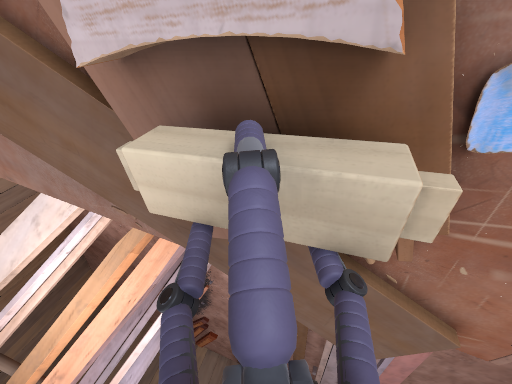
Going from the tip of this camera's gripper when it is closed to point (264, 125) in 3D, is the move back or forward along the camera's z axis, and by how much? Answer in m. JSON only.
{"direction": "forward", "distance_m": 0.032}

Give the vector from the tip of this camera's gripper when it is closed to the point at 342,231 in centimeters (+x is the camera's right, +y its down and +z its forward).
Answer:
(4.1, 1.1, -2.3)

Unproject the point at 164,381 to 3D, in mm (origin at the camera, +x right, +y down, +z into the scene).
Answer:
(-32, 66, 81)

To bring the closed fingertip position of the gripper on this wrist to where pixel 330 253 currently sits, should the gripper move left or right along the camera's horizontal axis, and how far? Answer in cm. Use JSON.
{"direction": "right", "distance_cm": 3.9}

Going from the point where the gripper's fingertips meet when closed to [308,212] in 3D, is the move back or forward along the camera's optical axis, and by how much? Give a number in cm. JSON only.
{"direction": "back", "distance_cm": 2.3}

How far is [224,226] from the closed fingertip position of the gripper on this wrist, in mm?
22

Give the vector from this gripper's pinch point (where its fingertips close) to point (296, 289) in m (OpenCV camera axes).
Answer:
(0.056, 0.126, 0.187)

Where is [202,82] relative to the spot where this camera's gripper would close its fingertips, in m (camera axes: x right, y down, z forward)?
(-0.037, -0.084, 0.028)

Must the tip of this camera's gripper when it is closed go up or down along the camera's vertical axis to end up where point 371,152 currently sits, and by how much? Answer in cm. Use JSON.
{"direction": "up", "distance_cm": 2.6}

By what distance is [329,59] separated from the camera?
0.425 feet

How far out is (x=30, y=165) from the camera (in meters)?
0.39

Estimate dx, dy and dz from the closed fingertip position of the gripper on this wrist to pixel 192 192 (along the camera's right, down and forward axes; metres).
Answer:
(-0.034, -0.008, -0.005)

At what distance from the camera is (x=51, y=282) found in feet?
5.03

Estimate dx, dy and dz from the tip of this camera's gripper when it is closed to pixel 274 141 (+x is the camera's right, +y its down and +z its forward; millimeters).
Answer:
(10, -34, -12)

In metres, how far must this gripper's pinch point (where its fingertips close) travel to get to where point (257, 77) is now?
0.08

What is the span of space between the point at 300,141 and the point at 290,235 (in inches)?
1.94

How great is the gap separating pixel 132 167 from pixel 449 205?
156 mm

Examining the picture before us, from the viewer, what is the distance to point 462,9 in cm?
13.4

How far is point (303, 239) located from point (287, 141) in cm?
5.2

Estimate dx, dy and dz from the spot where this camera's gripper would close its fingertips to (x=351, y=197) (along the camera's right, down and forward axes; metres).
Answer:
(0.041, -0.006, -0.035)
